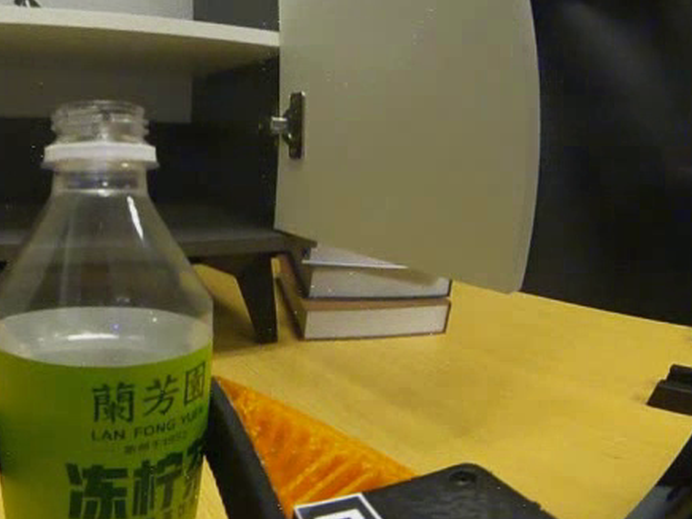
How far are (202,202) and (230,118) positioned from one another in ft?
0.407

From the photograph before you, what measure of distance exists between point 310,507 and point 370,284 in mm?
406

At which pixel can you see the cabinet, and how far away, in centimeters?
[27,34], 28.0 centimeters

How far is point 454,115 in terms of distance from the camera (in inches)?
11.37

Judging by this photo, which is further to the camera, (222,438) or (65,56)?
(65,56)

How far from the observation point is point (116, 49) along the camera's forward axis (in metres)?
0.371

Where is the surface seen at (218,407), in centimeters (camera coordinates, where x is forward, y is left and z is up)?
(13.2, 3.1, -4.6)

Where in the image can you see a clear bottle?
[99,413]

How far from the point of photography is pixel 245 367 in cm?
41.0

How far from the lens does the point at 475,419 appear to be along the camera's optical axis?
14.74 inches

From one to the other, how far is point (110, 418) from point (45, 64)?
47.2 centimetres

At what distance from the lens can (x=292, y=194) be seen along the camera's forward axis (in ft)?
1.413

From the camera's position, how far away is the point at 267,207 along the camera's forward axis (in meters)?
0.462

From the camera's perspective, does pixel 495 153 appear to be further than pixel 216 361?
No

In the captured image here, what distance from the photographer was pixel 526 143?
0.834 feet

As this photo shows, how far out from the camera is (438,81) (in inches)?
11.56

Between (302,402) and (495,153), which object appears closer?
(495,153)

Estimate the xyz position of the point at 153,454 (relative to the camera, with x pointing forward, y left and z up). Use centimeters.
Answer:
(10.6, 3.9, -5.4)

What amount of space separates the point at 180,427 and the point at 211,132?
0.491 metres
